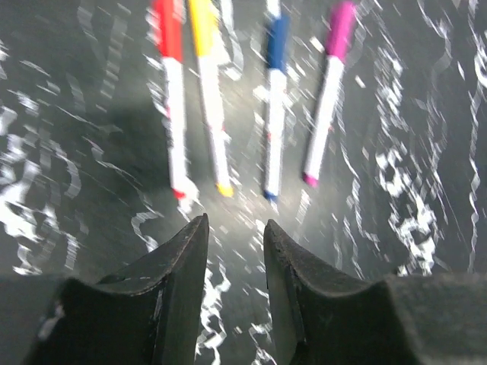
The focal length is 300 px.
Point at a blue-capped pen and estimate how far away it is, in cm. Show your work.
Location: (276, 45)
Opposite edges: (271, 201), (278, 18)
Size in the image = √((278 - 271)² + (201 - 18)²) = 183 px
Physical size ≈ 13.8 cm
Distance = focal length × physical size / size in the image = 300 × 13.8 / 183 = 22.6 cm
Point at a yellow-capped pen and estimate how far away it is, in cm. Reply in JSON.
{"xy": [203, 19], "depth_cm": 20.3}
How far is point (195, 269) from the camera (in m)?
0.114
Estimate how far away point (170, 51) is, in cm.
20.6
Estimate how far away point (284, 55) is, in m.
0.224
